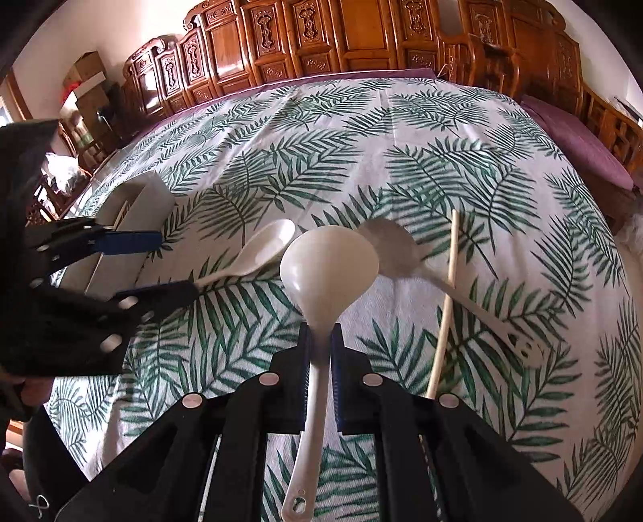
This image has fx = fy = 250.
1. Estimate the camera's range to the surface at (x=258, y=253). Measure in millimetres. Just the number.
197
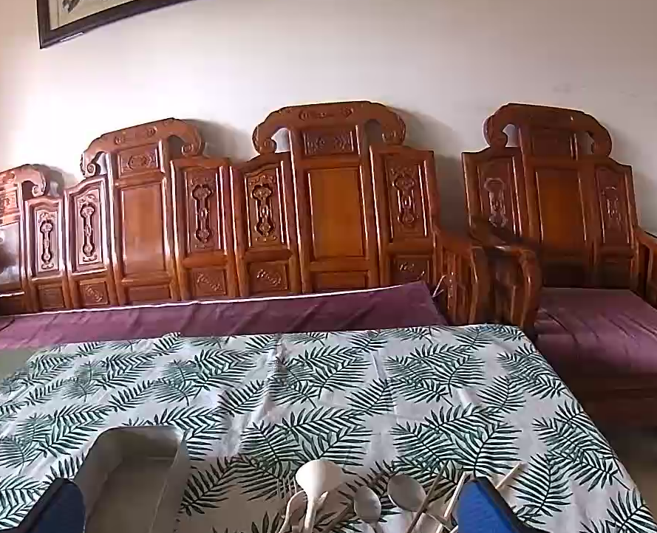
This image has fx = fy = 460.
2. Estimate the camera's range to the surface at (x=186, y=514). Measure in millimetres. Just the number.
435
